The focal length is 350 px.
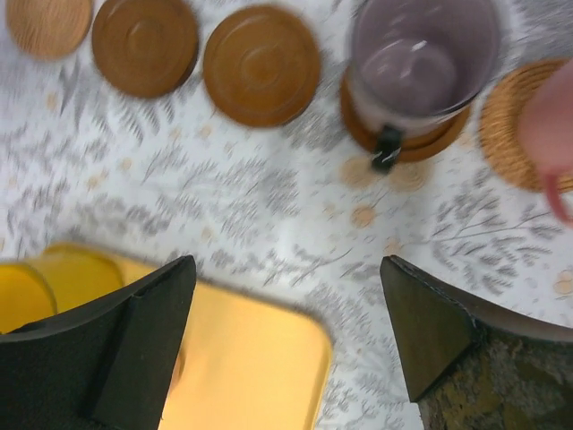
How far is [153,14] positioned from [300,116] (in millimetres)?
169

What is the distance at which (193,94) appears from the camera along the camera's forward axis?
0.328 metres

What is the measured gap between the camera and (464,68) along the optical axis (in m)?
0.251

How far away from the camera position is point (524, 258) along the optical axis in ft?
0.934

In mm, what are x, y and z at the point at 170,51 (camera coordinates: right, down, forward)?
(-110, -155, 321)

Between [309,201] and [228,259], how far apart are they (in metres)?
0.093

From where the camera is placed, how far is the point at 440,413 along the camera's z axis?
0.305ft

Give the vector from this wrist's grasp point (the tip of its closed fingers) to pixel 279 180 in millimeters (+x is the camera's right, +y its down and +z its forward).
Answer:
(-8, -53, 168)

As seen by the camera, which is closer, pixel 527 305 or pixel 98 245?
pixel 527 305

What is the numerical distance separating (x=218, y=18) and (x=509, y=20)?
25.0cm

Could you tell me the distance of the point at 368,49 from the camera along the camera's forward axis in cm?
25.9

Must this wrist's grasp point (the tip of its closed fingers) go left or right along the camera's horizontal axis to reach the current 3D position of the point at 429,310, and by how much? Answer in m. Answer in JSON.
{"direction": "right", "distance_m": 0.040}

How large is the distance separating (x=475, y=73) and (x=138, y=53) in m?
0.291

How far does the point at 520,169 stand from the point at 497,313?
0.803ft

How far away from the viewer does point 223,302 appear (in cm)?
32.7

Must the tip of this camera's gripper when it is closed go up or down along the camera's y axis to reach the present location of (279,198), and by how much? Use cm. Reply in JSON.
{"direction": "up", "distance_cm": 3.7}

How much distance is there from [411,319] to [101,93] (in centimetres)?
35.9

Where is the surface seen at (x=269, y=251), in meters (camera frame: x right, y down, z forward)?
(-0.018, 0.029, 0.321)

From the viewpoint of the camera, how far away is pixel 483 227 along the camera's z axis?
0.289 meters

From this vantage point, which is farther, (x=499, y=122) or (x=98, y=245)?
(x=98, y=245)

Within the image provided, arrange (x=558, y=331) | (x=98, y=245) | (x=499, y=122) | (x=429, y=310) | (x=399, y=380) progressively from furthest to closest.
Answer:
1. (x=98, y=245)
2. (x=399, y=380)
3. (x=499, y=122)
4. (x=429, y=310)
5. (x=558, y=331)

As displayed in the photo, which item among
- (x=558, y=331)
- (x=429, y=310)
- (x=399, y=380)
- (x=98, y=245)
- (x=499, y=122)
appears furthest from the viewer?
(x=98, y=245)

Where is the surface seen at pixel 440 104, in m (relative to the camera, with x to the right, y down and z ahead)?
(0.120, -0.091, 0.276)

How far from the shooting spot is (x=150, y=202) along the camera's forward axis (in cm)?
33.9

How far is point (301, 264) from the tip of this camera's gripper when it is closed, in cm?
16.9

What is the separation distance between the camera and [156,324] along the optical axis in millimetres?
107

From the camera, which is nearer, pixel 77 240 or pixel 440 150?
pixel 440 150
